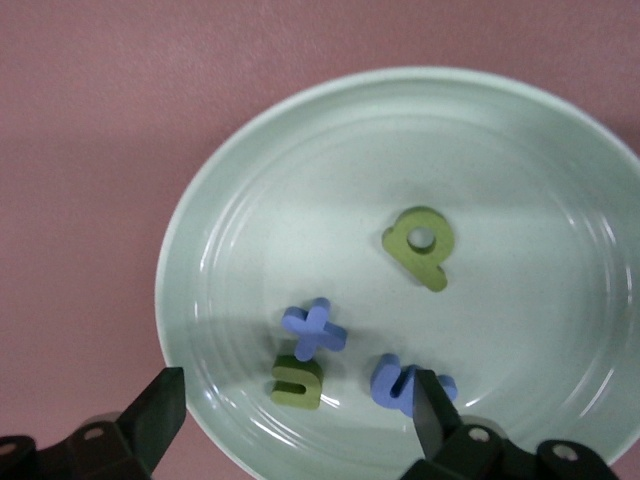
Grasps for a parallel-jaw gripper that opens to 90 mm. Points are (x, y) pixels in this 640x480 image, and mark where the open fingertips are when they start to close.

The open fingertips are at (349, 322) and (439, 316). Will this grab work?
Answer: No

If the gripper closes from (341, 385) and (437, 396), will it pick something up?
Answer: Yes

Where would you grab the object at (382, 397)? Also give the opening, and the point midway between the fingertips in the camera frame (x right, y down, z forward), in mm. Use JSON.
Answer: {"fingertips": [[348, 378], [431, 384]], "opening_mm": 39, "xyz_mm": [31, 64, 181]}

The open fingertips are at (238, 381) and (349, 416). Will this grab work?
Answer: No

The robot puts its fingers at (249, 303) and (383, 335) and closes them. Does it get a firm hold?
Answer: Yes

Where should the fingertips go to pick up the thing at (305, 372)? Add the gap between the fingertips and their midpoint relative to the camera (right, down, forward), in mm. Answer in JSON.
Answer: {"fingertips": [[298, 411], [319, 287]], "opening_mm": 70, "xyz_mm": [-7, 51, 183]}

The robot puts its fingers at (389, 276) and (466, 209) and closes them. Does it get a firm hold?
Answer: Yes

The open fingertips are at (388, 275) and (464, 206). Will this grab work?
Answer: Yes

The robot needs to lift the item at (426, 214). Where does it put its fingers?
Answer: [[378, 307], [468, 164]]

